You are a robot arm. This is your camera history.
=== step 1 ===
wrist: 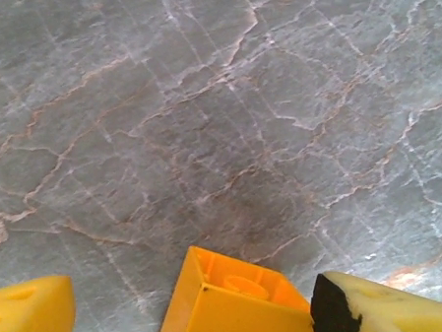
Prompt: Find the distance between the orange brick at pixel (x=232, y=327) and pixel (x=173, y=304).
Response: 3.0 cm.

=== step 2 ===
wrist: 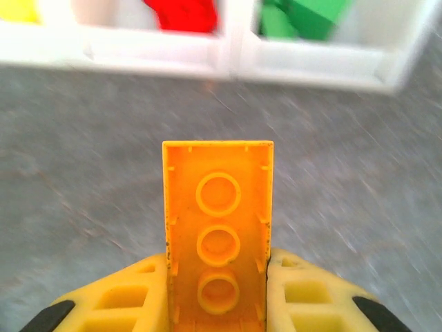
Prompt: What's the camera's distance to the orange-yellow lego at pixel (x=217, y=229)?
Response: 7.8 cm.

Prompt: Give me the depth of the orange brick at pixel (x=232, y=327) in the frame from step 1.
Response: 9.3 cm.

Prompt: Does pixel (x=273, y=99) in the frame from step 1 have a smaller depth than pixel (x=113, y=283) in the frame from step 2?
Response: Nope.

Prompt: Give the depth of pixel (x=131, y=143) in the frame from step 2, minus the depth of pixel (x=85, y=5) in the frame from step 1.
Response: 9.9 cm.

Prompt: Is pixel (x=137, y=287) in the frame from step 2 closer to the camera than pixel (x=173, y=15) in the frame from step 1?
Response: Yep.

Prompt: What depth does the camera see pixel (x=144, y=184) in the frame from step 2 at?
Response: 20.9 cm.

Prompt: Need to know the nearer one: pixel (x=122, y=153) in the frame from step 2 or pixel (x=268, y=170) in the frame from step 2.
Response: Pixel (x=268, y=170) in the frame from step 2.

